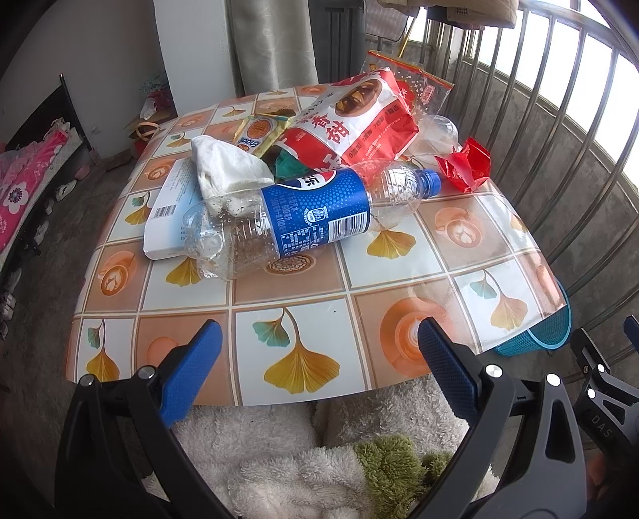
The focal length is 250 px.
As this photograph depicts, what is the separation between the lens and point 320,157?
9.71 inches

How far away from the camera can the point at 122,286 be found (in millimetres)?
194

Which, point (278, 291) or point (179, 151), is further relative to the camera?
point (179, 151)

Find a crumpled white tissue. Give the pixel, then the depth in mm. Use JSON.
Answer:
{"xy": [228, 168], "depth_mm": 259}

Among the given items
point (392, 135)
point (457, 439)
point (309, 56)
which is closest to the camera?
point (457, 439)

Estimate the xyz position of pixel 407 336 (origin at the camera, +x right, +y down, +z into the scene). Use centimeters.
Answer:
(6.8, 6.4, 17.6)

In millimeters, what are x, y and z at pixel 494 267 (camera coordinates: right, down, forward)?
(180, 13, 209)

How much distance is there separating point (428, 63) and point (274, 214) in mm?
1805

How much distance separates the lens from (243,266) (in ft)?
0.601

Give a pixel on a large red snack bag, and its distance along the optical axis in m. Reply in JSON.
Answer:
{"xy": [351, 123], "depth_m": 0.234}

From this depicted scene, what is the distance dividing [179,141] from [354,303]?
0.431 m

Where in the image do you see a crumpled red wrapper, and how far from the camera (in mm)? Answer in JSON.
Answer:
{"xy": [464, 168], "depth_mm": 266}

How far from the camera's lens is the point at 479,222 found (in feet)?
0.804

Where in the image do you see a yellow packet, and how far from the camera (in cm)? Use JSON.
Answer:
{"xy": [259, 134], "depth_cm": 30.5}

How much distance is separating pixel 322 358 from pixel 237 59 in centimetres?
102.0

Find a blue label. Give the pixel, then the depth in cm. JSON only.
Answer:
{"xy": [311, 215], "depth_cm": 17.7}

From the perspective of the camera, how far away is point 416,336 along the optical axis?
0.577 ft

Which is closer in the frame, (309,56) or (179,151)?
(179,151)

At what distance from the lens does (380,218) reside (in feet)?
0.741

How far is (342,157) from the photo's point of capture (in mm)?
246

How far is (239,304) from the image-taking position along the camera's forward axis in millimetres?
192

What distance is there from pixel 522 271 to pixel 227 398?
305 mm

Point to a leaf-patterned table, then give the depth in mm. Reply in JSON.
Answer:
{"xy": [295, 330], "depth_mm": 179}
